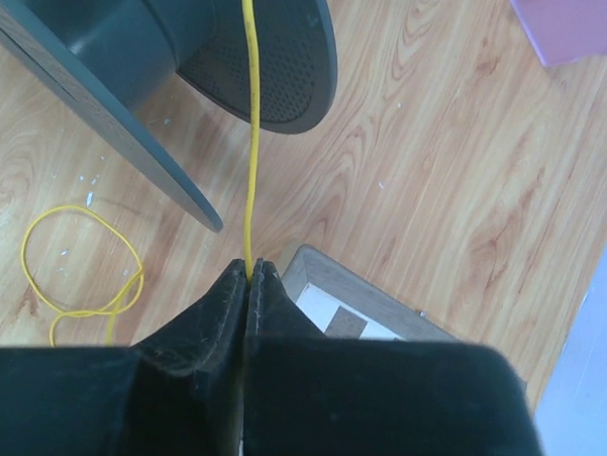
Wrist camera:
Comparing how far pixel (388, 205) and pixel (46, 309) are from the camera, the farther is pixel (388, 205).
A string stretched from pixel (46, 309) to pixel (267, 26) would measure 22.5 centimeters.
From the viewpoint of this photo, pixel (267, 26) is 14.7 centimeters away.
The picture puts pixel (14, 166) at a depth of 24.2 centimeters.
